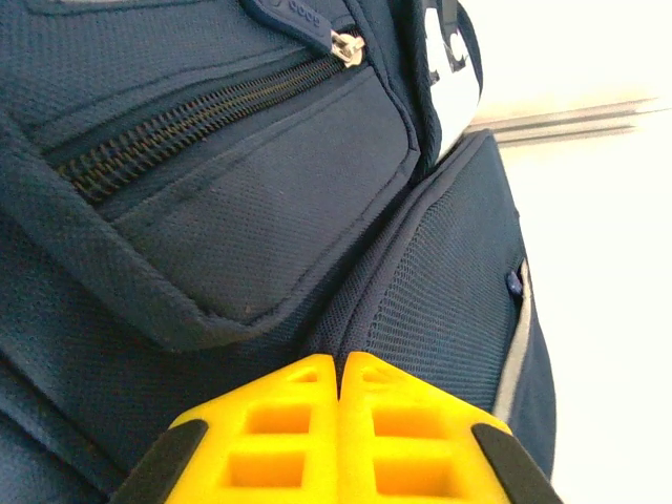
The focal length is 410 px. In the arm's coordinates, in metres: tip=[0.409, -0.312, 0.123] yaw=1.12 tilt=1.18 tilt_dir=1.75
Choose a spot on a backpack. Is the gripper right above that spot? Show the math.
Backpack: at (234, 204)
Going straight down, the gripper lands at: (271, 368)
Offset right in the image ≈ -0.014 m
Offset up in the image ≈ 0.040 m
Image right, in the arm's axes = (cos(yaw), sin(yaw)) = (cos(1.12), sin(1.12)) = (0.436, 0.900)
Image up, in the arm's axes = (-sin(yaw), cos(yaw)) = (-0.900, 0.436)
Move = offset right · image right + offset up · image up = -0.014 · (0.436, 0.900) + 0.040 · (-0.900, 0.436) = (-0.042, 0.005) m
Goal = tip + move = (0.409, -0.312) + (-0.042, 0.005) = (0.367, -0.307) m
Length of the move = √((-0.042)² + 0.005²) = 0.042 m
Lined up (within 0.02 m)? 0.042 ≥ 0.02, so no
